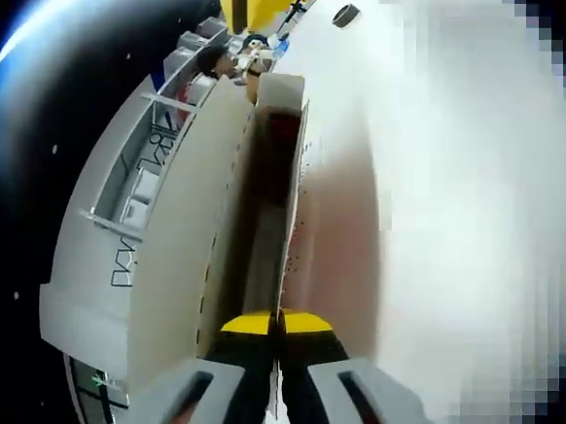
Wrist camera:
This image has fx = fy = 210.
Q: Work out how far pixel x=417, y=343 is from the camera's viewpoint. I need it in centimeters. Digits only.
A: 8.0
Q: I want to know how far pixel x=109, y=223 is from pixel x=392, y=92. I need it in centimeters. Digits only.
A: 195.0
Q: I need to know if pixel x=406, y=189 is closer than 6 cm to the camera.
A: Nope.
